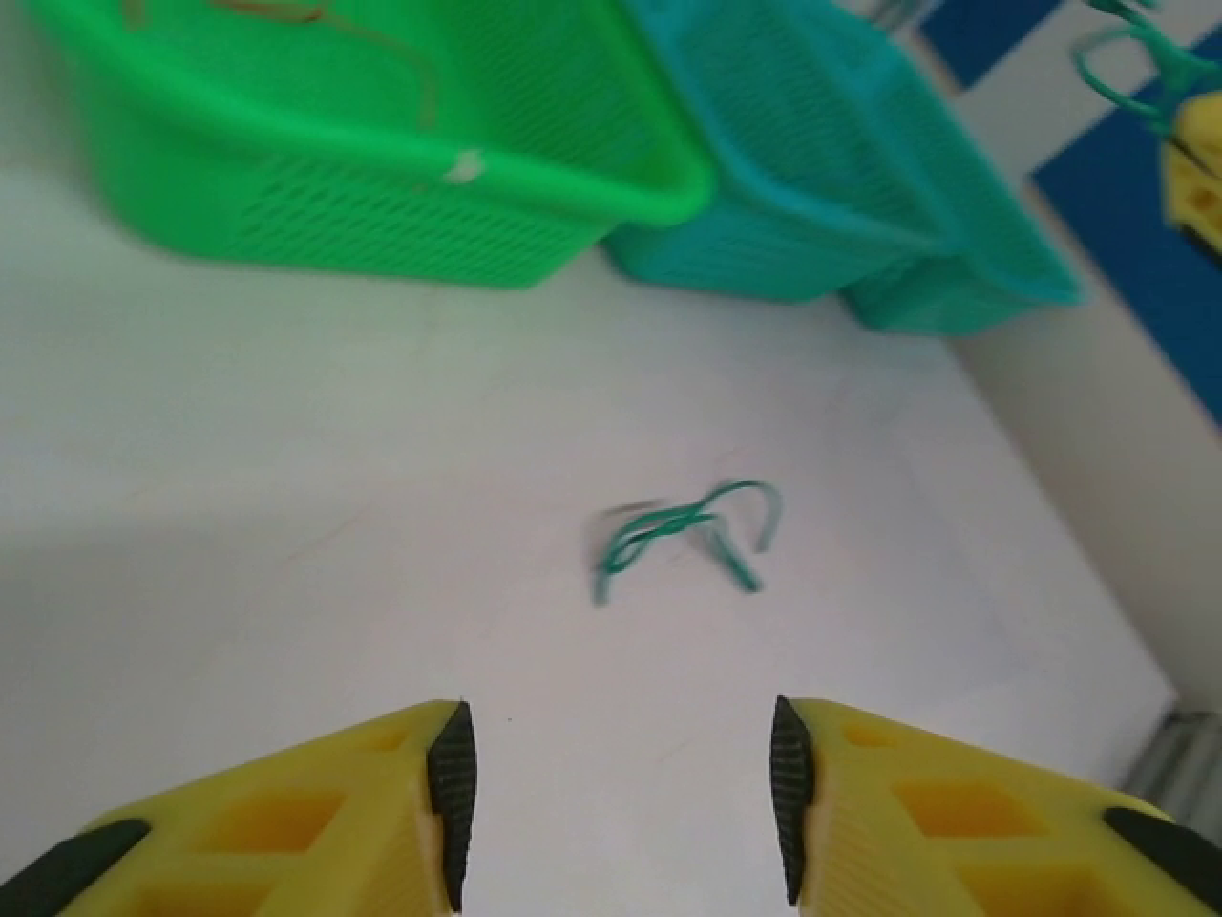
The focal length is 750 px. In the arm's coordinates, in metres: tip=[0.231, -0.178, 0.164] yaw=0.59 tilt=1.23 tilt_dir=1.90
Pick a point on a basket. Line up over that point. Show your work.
Basket: pixel (256, 138)
Spot straight below the gripper: (278, 910)
Offset right in the image ≈ -0.077 m
Offset up in the image ≈ 0.156 m
Image right, in the arm's axes = (cos(yaw), sin(yaw)) = (cos(0.59), sin(0.59)) = (0.831, 0.556)
Image up, in the arm's axes = (-sin(yaw), cos(yaw)) = (-0.556, 0.831)
Move = offset right * image right + offset up * image up = -0.077 * (0.831, 0.556) + 0.156 * (-0.556, 0.831) = (-0.151, 0.087) m
Target = tip + move = (0.231, -0.178) + (-0.151, 0.087) = (0.080, -0.091) m
Distance to move = sqrt((-0.151)^2 + 0.087^2) = 0.174 m
Lined up before the move (within 0.02 m)? 0.174 >= 0.02, so no
